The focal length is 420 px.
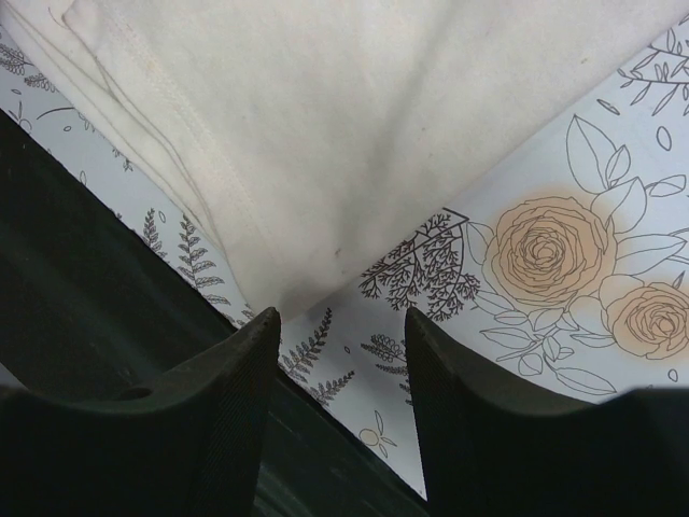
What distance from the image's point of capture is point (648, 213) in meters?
0.13

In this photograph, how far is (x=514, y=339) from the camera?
153 mm

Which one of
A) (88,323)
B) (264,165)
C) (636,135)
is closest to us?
(636,135)

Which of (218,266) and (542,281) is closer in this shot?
(542,281)

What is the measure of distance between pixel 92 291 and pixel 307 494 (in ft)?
0.46

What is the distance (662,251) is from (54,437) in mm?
161

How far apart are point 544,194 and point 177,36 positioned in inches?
5.49

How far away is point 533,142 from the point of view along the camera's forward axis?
0.14 meters

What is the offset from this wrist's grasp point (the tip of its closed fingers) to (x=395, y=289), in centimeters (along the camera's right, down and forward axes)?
(2.1, -0.9, 1.1)

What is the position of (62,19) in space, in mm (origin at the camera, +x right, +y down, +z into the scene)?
(-109, -94, 162)

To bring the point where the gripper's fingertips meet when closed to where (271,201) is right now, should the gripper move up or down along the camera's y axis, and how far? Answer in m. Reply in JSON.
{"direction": "up", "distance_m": 0.042}

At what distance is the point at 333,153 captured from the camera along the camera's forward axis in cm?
15.1

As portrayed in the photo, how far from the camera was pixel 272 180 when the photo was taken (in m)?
0.16

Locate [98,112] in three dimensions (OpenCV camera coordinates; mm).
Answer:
(-102, -62, 173)

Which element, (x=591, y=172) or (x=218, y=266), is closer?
(x=591, y=172)

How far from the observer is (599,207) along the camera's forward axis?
5.34 inches

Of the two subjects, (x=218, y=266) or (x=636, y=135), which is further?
(x=218, y=266)

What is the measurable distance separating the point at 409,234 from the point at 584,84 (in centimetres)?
7.0

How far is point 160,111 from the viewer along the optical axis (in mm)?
161

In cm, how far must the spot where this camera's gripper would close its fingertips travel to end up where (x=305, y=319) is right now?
2.9

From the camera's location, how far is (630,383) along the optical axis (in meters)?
0.15

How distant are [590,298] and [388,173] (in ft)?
0.27

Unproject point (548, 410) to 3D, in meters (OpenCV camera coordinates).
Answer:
(0.030, 0.022, 0.061)

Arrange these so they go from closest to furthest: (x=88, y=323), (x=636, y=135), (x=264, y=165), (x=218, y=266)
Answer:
(x=636, y=135), (x=264, y=165), (x=218, y=266), (x=88, y=323)

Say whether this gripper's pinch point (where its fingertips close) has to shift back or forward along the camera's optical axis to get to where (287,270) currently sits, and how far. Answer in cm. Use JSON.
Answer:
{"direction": "forward", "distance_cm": 2.0}

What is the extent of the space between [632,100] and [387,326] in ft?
0.36

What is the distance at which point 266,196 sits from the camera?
0.530 feet
